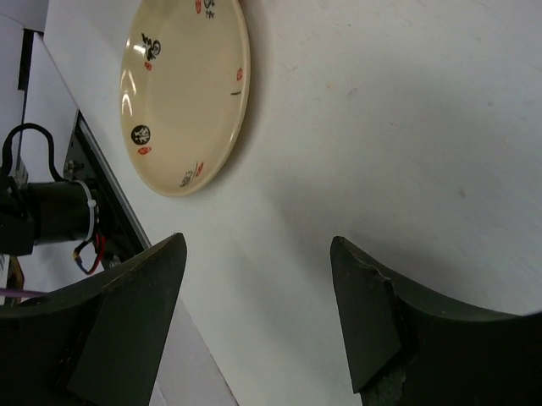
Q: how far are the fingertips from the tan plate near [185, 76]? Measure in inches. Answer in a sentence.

The fingertips are 6.1 inches from the tan plate.

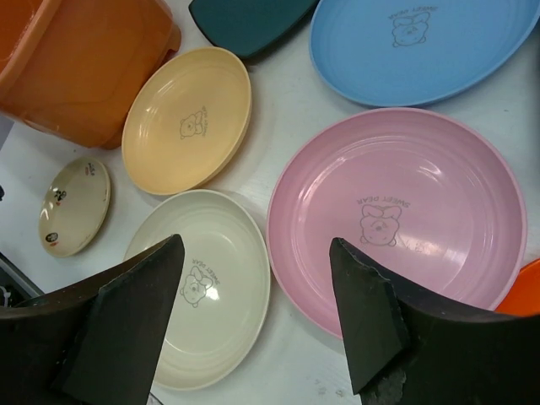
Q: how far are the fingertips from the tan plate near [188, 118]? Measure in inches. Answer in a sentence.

The fingertips are 13.1 inches from the tan plate near [188, 118].

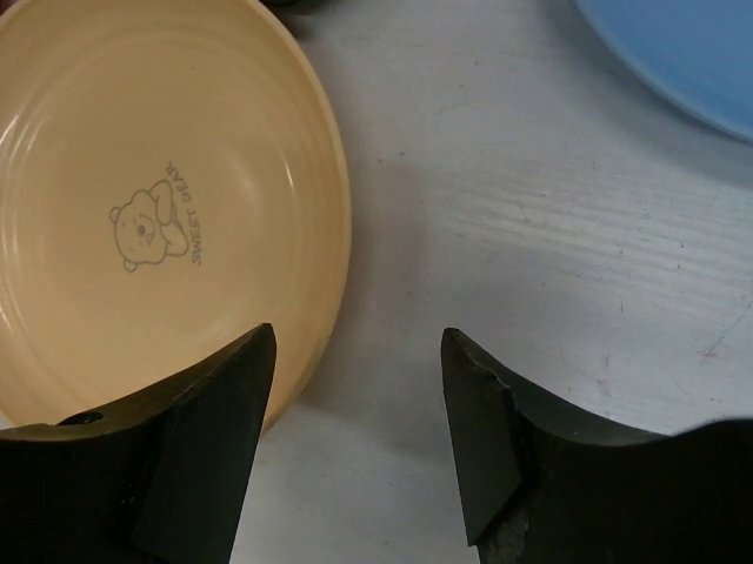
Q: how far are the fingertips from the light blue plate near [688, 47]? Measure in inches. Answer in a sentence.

The fingertips are 5.4 inches from the light blue plate near [688, 47].

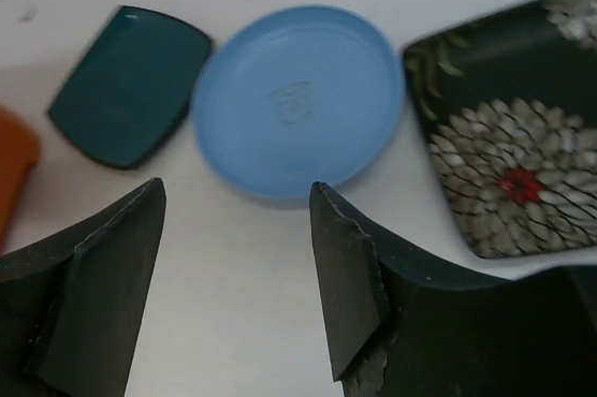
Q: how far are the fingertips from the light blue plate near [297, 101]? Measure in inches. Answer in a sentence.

The fingertips are 10.5 inches from the light blue plate near [297, 101].

